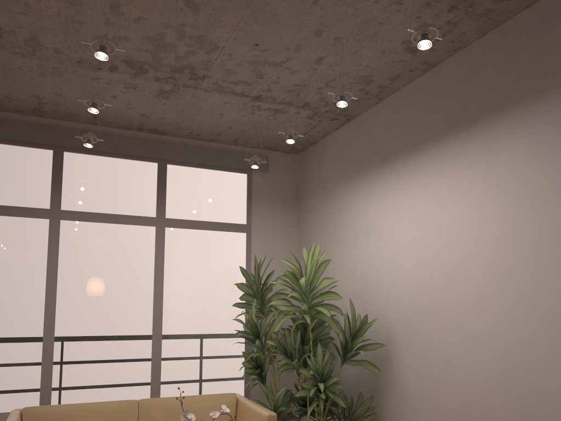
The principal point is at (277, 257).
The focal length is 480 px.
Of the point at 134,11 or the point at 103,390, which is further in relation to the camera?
the point at 103,390

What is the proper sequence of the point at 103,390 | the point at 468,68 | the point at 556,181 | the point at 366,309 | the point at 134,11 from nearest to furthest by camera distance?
the point at 556,181, the point at 134,11, the point at 468,68, the point at 366,309, the point at 103,390

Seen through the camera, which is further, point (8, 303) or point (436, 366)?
point (8, 303)

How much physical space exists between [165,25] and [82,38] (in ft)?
2.06

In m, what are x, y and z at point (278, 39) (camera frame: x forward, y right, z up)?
(3.33, 0.01, 1.50)

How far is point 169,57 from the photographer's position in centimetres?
359

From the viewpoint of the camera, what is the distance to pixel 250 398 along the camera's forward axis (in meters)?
5.37

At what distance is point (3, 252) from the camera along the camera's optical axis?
14.8ft

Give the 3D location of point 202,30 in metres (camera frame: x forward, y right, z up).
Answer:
(3.23, -0.49, 1.52)

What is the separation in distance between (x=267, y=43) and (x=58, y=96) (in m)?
2.06

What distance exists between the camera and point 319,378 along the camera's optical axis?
3839mm

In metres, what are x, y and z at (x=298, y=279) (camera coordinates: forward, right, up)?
(3.95, 0.17, -0.18)

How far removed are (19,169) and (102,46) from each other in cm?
252

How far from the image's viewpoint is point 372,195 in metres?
4.40

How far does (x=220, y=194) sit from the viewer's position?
17.8 ft

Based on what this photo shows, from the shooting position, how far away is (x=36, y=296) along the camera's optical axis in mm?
4604

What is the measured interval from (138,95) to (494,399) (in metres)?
3.67

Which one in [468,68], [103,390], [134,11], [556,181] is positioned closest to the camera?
[556,181]

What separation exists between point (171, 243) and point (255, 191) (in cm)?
116

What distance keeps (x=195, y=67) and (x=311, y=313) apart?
2.19 m

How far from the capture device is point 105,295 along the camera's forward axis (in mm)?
4854

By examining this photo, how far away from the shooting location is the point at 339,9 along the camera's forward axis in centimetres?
299

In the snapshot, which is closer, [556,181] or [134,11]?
[556,181]
